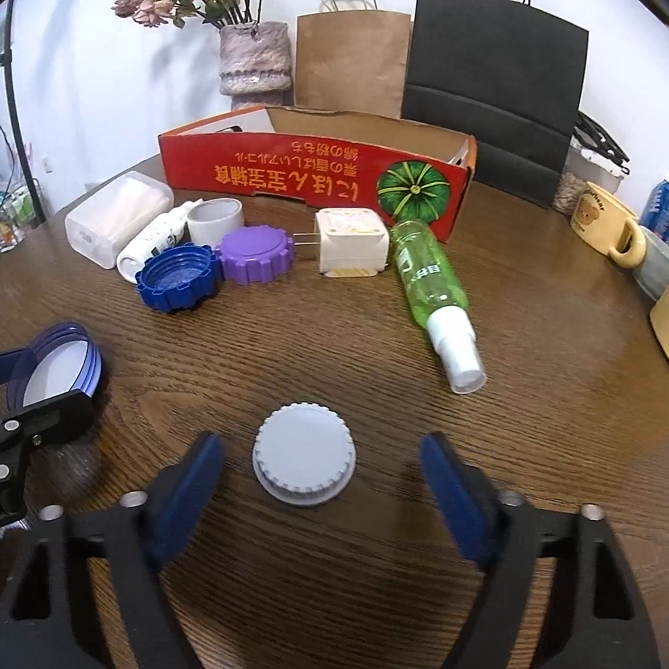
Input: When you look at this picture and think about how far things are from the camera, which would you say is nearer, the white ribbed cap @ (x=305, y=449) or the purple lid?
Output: the white ribbed cap
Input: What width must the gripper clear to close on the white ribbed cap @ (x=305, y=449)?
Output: 38 mm
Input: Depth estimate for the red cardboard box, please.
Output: 207 mm
